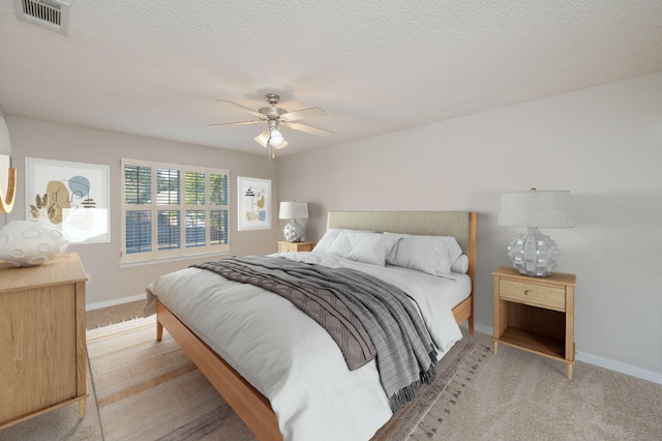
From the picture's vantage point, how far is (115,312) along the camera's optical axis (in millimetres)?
3520

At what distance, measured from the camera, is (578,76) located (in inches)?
86.3

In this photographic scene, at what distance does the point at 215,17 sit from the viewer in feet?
5.01

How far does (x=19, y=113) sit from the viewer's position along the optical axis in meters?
3.01

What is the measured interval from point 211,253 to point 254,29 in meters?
3.82

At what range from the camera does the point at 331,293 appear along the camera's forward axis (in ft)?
5.92

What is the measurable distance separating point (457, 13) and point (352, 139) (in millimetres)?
2661

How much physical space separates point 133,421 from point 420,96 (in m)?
3.23

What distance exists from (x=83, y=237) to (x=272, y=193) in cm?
288

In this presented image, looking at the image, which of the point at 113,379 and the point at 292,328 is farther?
the point at 113,379

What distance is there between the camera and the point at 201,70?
2.10m

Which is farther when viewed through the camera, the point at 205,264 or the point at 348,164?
the point at 348,164

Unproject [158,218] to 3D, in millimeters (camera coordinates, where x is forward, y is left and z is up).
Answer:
(4176, 2544, 23)

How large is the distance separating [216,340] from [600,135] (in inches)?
131

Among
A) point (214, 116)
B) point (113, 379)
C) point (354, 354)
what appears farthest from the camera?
point (214, 116)

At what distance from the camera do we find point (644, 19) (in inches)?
61.3

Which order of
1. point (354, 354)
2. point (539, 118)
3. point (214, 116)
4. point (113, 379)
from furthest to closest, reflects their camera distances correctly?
point (214, 116) > point (539, 118) > point (113, 379) > point (354, 354)

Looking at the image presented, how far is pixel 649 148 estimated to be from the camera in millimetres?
2174

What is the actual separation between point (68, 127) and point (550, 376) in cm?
556

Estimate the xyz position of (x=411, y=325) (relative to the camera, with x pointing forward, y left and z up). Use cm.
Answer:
(177, -50, -66)

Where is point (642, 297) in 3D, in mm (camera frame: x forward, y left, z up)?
(2219, -2447, -605)

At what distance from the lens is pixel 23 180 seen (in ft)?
10.4

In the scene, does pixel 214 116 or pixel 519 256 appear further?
pixel 214 116
